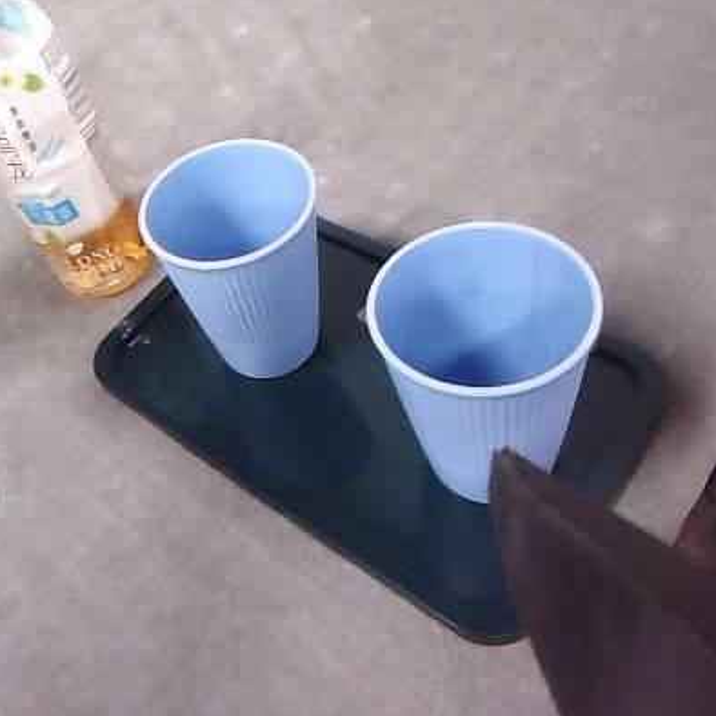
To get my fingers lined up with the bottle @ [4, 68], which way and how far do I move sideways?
left 11.0 cm
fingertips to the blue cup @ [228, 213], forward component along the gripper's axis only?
approx. 30.4 cm
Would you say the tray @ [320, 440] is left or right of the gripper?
right
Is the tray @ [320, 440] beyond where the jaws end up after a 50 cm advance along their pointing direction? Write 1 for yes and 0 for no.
0
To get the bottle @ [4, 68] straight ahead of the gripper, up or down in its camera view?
up
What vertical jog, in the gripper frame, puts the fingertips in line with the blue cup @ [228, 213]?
down 4.8 cm
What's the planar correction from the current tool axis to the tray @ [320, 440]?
right 4.0 cm; down 14.9 cm
